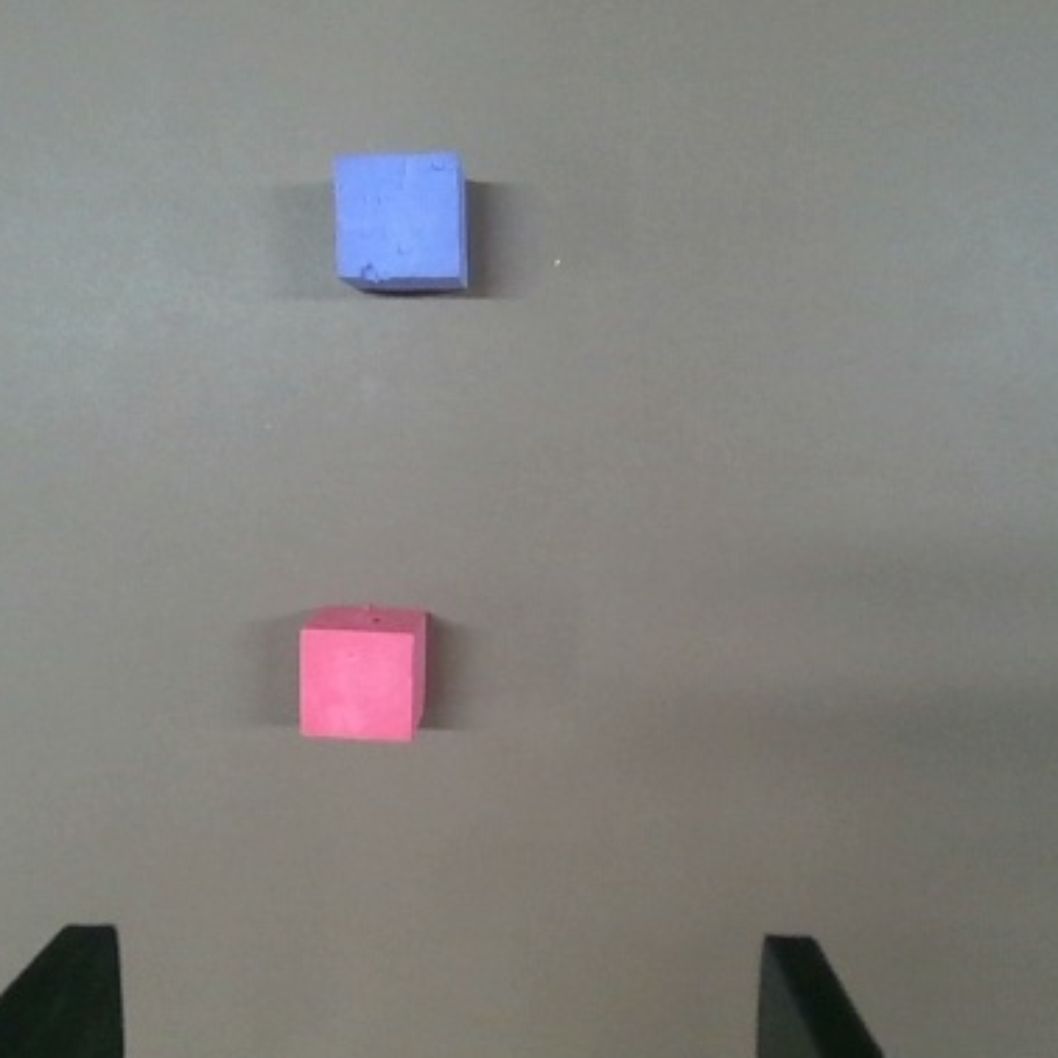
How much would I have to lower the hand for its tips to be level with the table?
~18.0 in.
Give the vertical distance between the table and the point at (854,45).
~0.0 in.
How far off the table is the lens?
~24.0 in.
